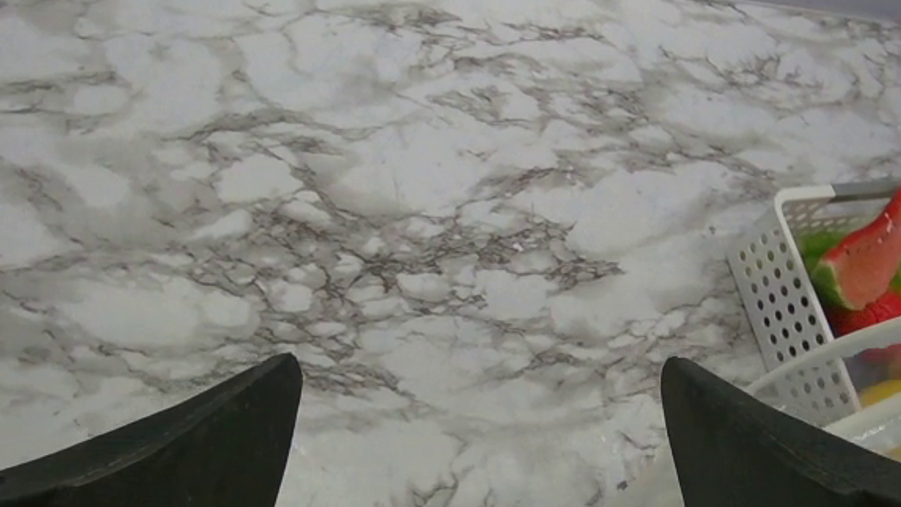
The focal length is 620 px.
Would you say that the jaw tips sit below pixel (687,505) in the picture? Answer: no
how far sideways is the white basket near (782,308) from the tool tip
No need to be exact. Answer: 9 inches right
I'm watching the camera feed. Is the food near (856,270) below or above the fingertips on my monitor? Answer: above
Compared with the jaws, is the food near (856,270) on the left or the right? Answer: right
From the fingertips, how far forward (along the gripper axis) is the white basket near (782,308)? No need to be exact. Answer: roughly 9 inches
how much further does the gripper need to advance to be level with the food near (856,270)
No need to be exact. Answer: roughly 9 inches
